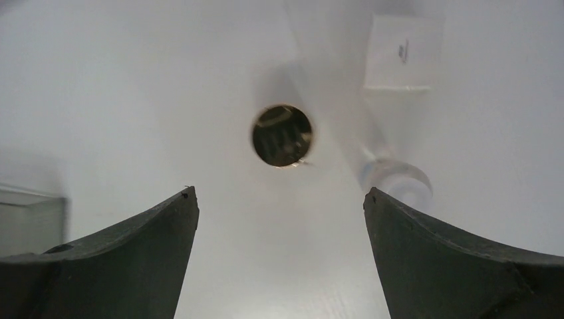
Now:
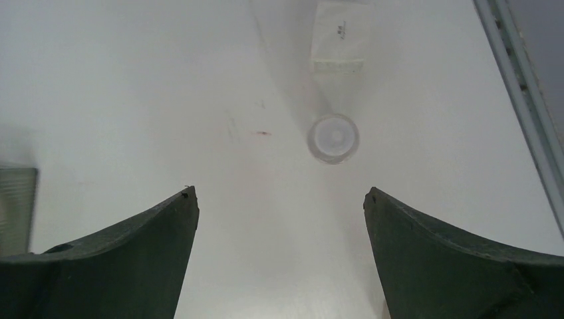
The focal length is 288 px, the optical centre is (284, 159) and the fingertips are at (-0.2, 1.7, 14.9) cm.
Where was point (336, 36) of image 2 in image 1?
[397, 58]
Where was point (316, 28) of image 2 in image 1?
[372, 48]
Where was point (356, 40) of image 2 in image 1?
[420, 62]
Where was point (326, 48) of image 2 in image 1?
[384, 72]
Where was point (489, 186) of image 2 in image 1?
out of view
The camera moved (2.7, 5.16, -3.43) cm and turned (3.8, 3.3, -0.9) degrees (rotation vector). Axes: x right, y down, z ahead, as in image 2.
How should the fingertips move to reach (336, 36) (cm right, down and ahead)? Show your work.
In image 1: (397, 58)
Lens distortion: small
Without the rotation = (397, 58) rotated by (-3.8, -3.3, 0.9) degrees = (378, 82)
Shift in y = 82 - 36 = 46 px
Pixels from centre = 82 - 159 = -77 px
Depth = (focal length * move down - pixels from centre * move ahead) / shift = (288 * 5.16 - (-77) * (-3.43)) / 46 = (1486.08 - 264.11) / 46 = 1221.97 / 46 = 26.6 cm
Right of the camera = (x - centre x) * depth / focal length = (336 - 284) * 26.6 / 288 = 4.8 cm
Down from the camera = (y - centre y) * depth / focal length = (36 - 159) * 26.6 / 288 = -11.4 cm
Offset = (right, down, depth) - fingertips = (4.8, -11.4, 26.6) - (-0.2, 1.7, 14.9) = (5.0, -13.1, 11.7) cm
Is that point where the fingertips would close? no
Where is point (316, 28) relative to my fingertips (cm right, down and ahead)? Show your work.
In image 1: (372, 48)
Lens distortion: small
Without the rotation = (372, 48) rotated by (-3.8, -3.3, 0.9) degrees = (354, 72)
Shift in y = 72 - 28 = 44 px
Pixels from centre = 72 - 159 = -87 px
Depth = (focal length * move down - pixels from centre * move ahead) / shift = (288 * 5.16 - (-87) * (-3.43)) / 44 = (1486.08 - 298.41) / 44 = 1187.67 / 44 = 27.0 cm
Right of the camera: about 3.1 cm
Down from the camera: about -12.4 cm
Offset = (right, down, depth) - fingertips = (3.1, -12.4, 27.0) - (-0.2, 1.7, 14.9) = (3.3, -14.1, 12.1) cm
Is that point where the fingertips would close? no
